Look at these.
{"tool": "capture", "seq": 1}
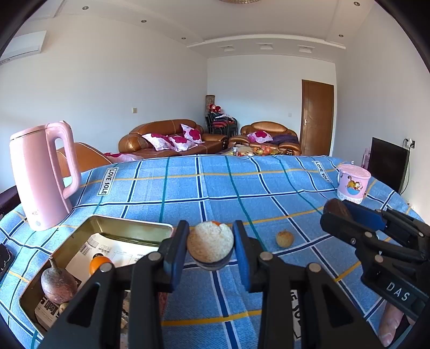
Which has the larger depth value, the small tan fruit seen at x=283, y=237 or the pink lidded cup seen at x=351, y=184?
pink lidded cup
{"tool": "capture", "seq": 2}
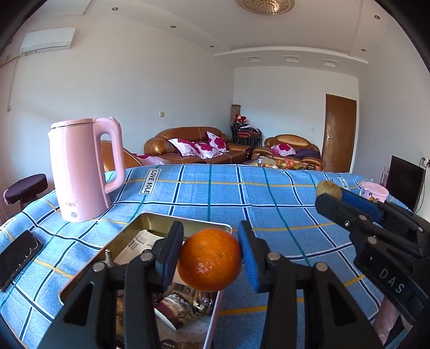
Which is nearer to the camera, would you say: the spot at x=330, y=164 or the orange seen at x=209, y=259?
orange seen at x=209, y=259
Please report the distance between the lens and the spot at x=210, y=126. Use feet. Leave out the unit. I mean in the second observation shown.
12.0
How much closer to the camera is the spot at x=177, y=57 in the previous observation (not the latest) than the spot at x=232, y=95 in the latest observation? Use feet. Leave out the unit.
4.5
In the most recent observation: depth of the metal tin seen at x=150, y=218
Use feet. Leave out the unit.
0.8
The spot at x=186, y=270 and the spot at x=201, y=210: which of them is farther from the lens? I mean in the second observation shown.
spot at x=201, y=210
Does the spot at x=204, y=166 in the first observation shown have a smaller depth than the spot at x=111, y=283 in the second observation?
no
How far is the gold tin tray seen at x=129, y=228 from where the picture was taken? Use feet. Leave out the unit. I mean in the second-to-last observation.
0.7
